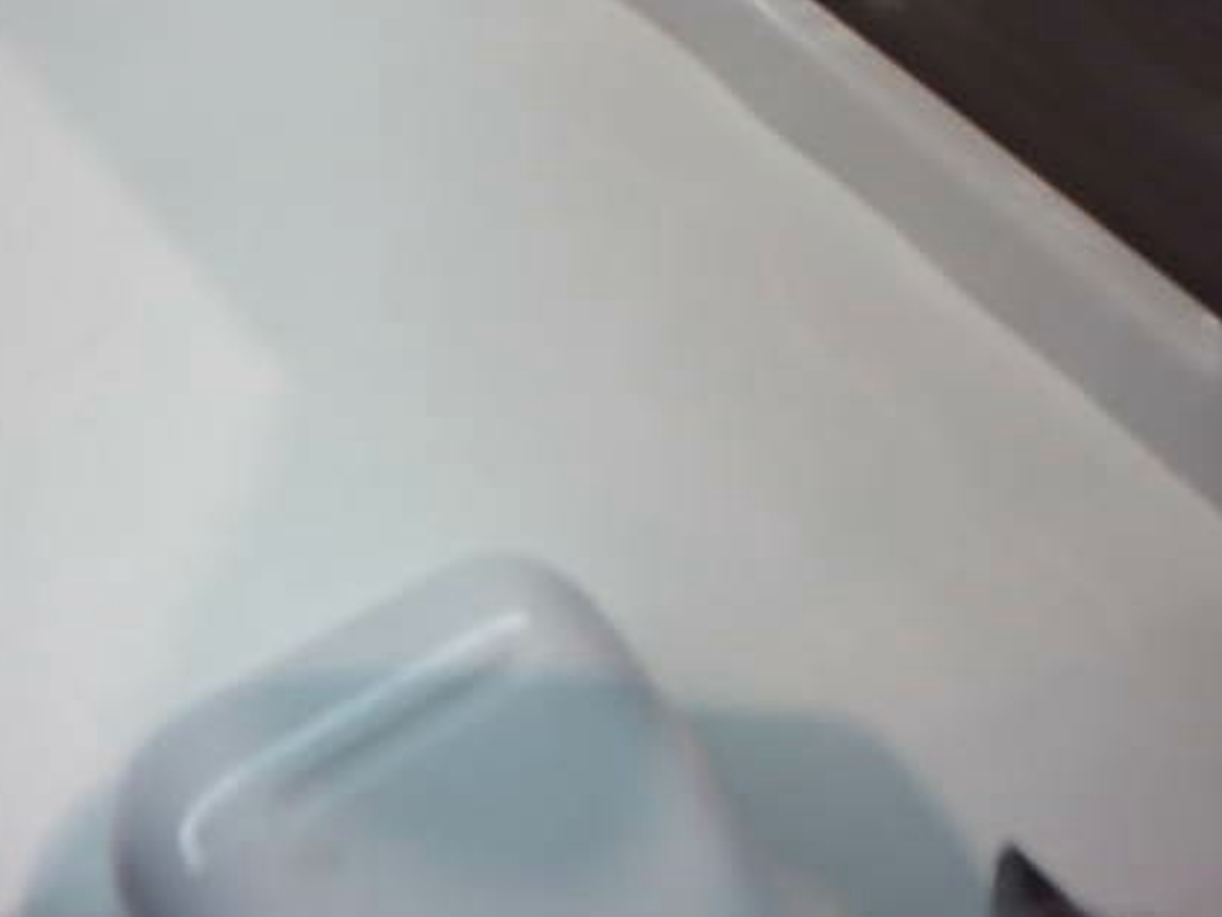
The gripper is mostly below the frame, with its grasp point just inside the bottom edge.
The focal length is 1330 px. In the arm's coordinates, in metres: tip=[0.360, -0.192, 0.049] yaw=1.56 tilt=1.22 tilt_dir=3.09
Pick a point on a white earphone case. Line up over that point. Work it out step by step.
White earphone case: at (477, 842)
Going straight down, the gripper lands at: (461, 908)
Error right in the picture ≈ 0.001 m
Error up in the picture ≈ 0.002 m
Picture right, in the arm's axes = (cos(yaw), sin(yaw)) = (cos(1.56), sin(1.56)) = (0.011, 1.000)
Picture up, in the arm's axes = (-sin(yaw), cos(yaw)) = (-1.000, 0.011)
Move = error right × picture right + error up × picture up = 0.001 × (0.011, 1.000) + 0.002 × (-1.000, 0.011) = (-0.002, 0.001) m
Goal = tip + move = (0.360, -0.192) + (-0.002, 0.001) = (0.358, -0.191) m
Length of the move = √((-0.002)² + 0.001²) = 0.002 m
Already lined up (within 0.02 m)? 0.002 < 0.02, so yes
